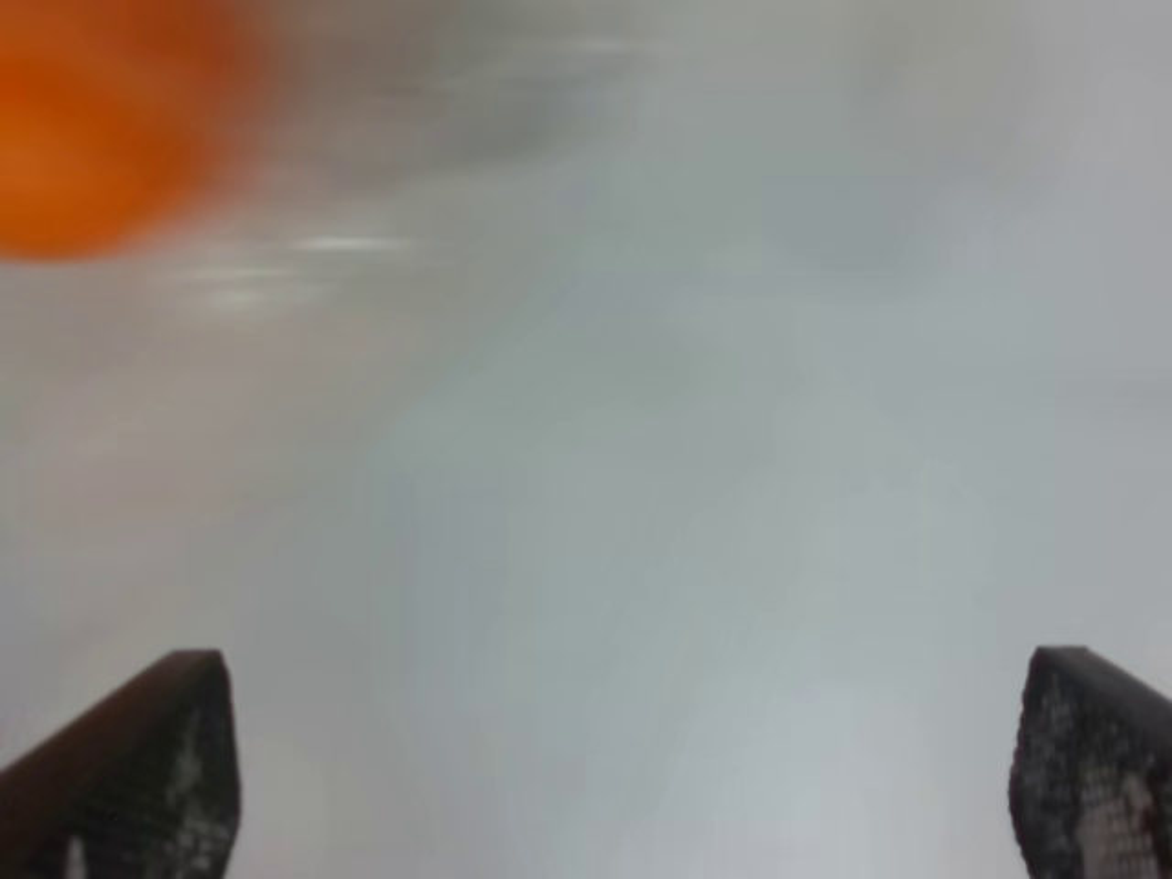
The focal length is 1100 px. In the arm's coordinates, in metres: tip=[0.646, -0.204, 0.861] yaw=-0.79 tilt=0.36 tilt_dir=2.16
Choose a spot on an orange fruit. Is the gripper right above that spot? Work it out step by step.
Orange fruit: at (101, 121)
Going straight down, the gripper lands at: (788, 446)
Gap right in the picture ≈ -0.117 m
Gap up in the picture ≈ 0.060 m
Picture right, in the arm's axes = (cos(yaw), sin(yaw)) = (cos(-0.79), sin(-0.79)) = (0.704, -0.710)
Picture up, in the arm's axes = (-sin(yaw), cos(yaw)) = (0.710, 0.704)
Move = gap right · picture right + gap up · picture up = -0.117 · (0.704, -0.710) + 0.060 · (0.710, 0.704) = (-0.040, 0.125) m
Goal = tip + move = (0.646, -0.204) + (-0.040, 0.125) = (0.606, -0.079) m
Distance to move = √((-0.040)² + 0.125²) = 0.131 m
Lined up (within 0.02 m)? 0.131 ≥ 0.02, so no
